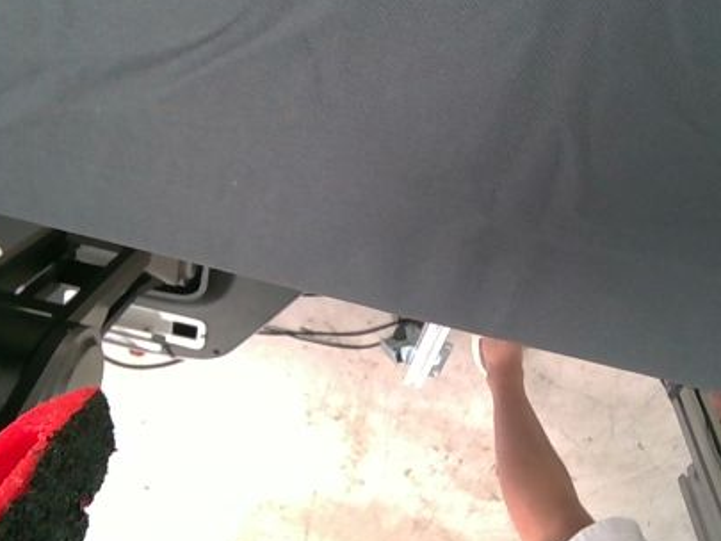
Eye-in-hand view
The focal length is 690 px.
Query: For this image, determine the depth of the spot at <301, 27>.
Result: 20.3cm
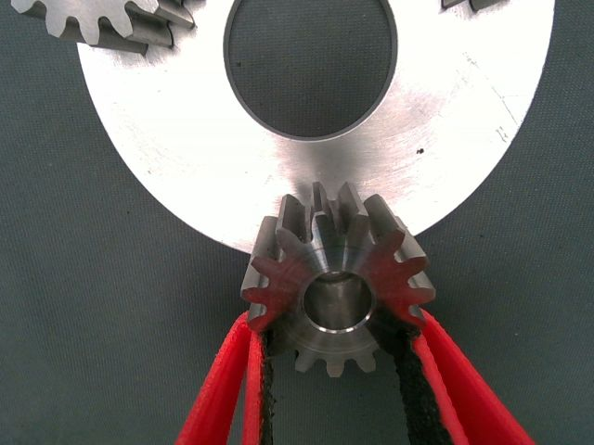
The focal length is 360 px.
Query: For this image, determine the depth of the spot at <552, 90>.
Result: 11.3cm
